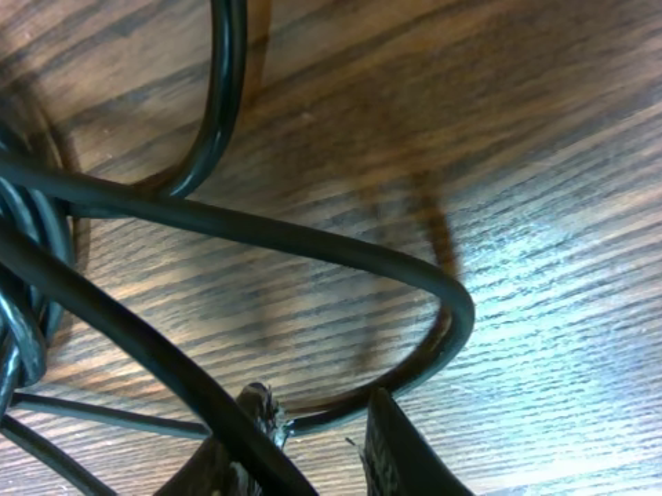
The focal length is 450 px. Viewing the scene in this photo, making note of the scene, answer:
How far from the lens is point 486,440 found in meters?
0.114

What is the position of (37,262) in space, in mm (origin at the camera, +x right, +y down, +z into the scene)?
(-44, 2, 66)

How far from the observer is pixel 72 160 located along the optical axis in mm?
85

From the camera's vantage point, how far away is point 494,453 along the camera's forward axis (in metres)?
0.116

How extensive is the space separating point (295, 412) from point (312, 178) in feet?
0.222

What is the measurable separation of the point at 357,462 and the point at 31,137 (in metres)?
0.113

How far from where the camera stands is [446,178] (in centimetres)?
7.7

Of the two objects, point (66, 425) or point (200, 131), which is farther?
point (66, 425)

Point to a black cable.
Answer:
[98,295]

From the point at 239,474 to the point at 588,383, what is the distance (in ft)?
0.257

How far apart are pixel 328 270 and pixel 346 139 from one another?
0.091 ft

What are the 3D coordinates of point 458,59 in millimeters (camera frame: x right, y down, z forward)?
(19, -28, 67)

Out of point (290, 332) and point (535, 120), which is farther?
point (290, 332)

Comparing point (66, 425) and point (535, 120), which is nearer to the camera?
point (535, 120)

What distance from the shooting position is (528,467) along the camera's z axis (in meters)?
0.117

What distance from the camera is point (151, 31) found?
0.070 metres

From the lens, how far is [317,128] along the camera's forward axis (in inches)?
2.96

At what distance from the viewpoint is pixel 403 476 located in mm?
60
